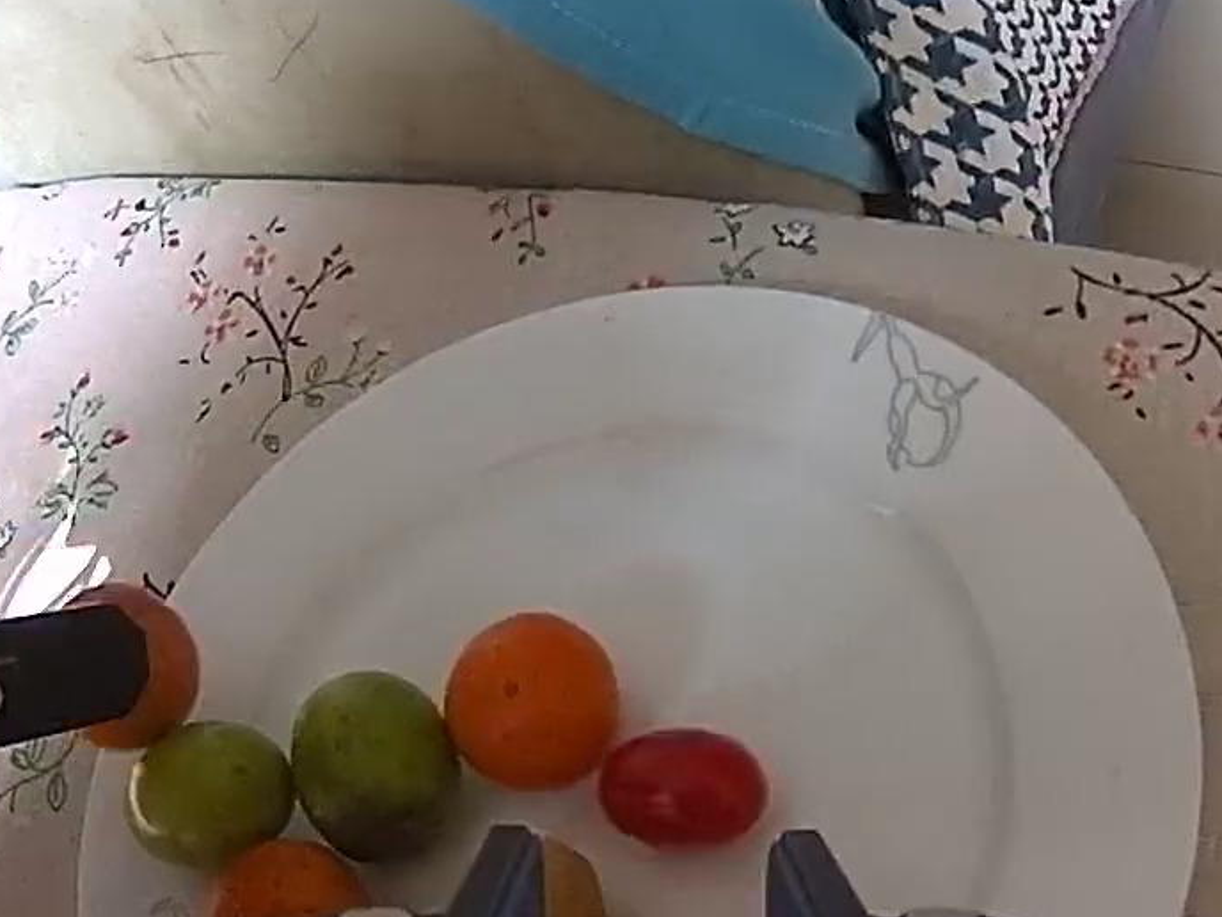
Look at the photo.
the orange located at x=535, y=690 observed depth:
8 in
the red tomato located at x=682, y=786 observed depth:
8 in
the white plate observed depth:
9 in
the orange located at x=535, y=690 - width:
1 in
